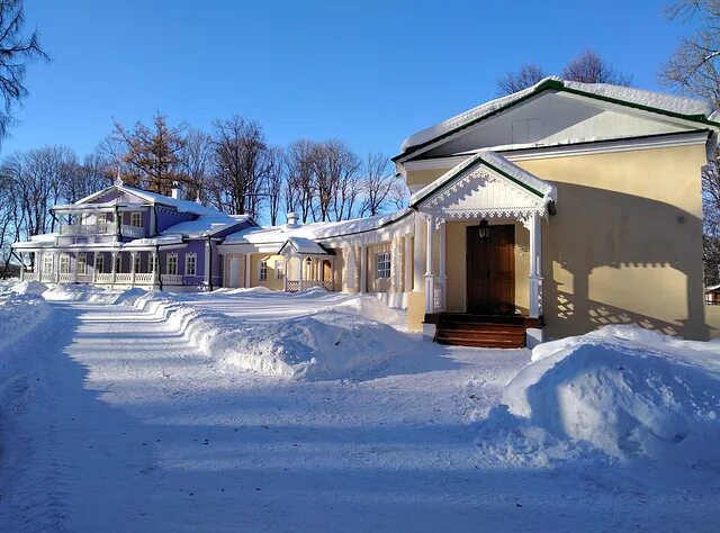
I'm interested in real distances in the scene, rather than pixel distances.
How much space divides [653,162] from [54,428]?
1149 cm

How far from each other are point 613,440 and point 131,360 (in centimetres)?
676

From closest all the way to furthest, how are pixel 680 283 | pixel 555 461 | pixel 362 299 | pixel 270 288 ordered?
1. pixel 555 461
2. pixel 680 283
3. pixel 362 299
4. pixel 270 288

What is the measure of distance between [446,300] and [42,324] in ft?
33.2

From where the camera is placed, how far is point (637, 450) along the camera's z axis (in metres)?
4.05

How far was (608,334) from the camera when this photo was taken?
8.87 m

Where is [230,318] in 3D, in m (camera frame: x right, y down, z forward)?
(-2.96, 1.19, 10.84)

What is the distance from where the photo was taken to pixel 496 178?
9922mm

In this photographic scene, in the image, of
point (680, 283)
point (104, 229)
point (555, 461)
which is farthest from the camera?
point (104, 229)

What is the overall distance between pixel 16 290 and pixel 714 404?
3079 centimetres

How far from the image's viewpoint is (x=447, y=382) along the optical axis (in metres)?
6.54

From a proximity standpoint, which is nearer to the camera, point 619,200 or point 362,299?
point 619,200

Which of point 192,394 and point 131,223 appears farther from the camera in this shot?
point 131,223

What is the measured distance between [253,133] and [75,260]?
2142 centimetres

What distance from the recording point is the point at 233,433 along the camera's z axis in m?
4.40

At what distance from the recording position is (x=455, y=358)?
8477 mm

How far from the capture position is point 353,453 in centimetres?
400

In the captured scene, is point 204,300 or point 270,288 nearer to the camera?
point 204,300

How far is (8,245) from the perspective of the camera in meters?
47.5

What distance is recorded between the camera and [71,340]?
959 centimetres

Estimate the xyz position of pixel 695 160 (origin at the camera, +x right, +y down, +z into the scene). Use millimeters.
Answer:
(7025, -2224, 9945)

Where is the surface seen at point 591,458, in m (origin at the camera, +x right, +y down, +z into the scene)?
(1.92, 1.60, 3.96)

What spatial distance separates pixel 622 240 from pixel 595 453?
7.73 m
